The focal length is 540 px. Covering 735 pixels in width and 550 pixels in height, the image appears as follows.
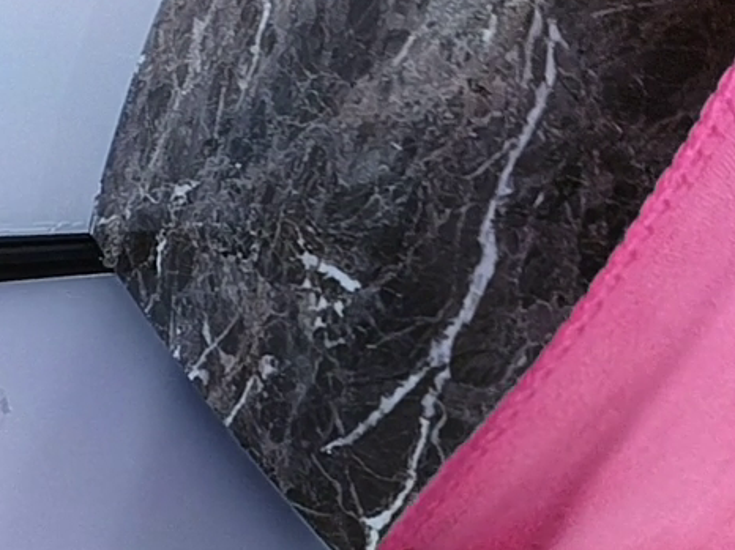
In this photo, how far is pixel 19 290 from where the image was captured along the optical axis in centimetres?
39.9

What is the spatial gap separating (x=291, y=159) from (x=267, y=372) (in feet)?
0.380

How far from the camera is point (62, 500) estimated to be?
0.269 m

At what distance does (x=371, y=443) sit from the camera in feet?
0.825

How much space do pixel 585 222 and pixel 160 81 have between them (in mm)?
302

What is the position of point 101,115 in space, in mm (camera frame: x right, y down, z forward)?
(-224, -136, 407)

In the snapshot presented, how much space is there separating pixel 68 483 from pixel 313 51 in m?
0.288

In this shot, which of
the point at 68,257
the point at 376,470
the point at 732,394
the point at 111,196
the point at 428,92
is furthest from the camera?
the point at 68,257

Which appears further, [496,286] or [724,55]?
[496,286]

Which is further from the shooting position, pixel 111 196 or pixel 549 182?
pixel 111 196

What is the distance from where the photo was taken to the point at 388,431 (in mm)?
244

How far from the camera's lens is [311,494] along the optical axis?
27.9cm

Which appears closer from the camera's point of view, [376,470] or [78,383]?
[376,470]

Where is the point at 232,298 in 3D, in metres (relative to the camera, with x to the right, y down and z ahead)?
(-0.078, 0.013, 0.308)

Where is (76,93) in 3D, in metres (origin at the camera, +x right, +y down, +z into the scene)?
(-0.235, -0.148, 0.379)

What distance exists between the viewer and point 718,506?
144 millimetres

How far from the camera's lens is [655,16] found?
0.161m

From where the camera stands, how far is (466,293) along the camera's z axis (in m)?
0.217

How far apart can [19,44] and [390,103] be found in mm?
298

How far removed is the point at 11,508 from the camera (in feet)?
0.811

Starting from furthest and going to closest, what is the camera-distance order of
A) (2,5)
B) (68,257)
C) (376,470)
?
1. (68,257)
2. (2,5)
3. (376,470)

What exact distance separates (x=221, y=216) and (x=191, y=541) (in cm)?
19.6

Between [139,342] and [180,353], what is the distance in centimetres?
9.4
